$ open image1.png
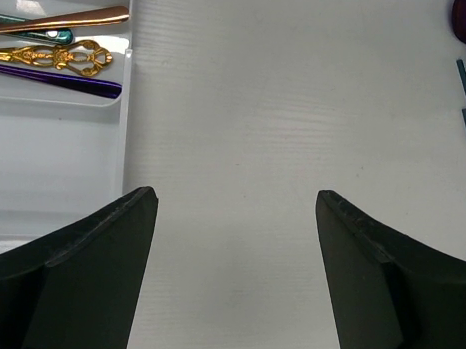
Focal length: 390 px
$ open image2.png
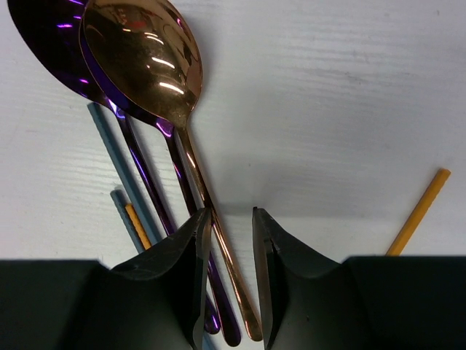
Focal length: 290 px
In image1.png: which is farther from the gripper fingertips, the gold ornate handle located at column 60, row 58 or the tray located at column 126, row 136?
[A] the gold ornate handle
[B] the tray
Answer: A
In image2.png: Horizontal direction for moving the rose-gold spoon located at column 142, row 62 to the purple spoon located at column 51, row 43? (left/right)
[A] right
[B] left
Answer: B
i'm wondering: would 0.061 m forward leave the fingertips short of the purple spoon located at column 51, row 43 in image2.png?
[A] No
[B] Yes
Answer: A
